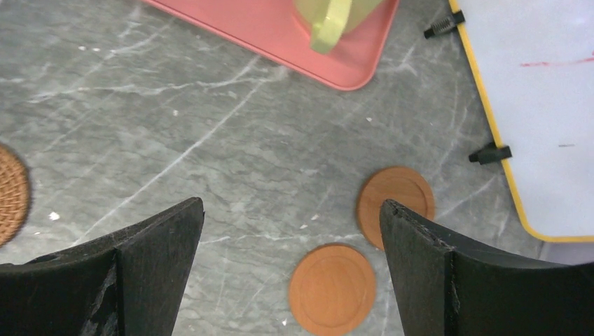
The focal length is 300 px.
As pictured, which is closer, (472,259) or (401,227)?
(472,259)

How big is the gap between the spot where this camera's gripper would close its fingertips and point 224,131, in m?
0.16

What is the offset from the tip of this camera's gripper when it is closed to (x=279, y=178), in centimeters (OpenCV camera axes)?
(-1.6, -0.7, 14.7)

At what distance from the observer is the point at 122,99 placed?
0.27 meters

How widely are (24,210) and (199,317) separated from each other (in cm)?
16.9

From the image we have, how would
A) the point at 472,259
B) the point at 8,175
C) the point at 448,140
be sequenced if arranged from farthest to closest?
the point at 448,140 > the point at 8,175 > the point at 472,259

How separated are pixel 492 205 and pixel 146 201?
1.221 ft

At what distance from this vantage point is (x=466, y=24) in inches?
12.43

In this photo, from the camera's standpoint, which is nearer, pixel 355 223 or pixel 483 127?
pixel 355 223

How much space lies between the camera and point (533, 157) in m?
0.32

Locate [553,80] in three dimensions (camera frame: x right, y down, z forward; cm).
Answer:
(23.9, -8.2, 28.6)

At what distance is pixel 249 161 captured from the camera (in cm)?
29.0

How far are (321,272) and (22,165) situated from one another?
274mm

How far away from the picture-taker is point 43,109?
9.91 inches

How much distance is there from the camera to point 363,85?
1.052ft

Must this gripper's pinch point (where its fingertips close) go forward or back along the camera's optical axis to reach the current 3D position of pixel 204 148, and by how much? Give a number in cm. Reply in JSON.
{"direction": "forward", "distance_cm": 13.2}

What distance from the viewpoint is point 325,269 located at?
300mm

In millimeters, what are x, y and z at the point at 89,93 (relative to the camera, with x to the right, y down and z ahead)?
(-184, -63, 260)

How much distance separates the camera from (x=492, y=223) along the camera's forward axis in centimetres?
35.3

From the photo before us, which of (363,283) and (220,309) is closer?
(220,309)

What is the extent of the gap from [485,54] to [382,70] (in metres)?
0.11

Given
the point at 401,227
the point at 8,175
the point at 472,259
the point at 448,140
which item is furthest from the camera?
the point at 448,140

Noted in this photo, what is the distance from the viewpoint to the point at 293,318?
29.5 cm

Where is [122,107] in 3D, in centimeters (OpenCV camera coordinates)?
(-15.9, -5.2, 26.6)

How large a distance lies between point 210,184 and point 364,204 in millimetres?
153

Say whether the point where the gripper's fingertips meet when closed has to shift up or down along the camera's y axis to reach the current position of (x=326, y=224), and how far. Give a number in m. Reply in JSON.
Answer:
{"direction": "down", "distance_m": 0.039}

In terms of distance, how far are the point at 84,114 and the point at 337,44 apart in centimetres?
24.4
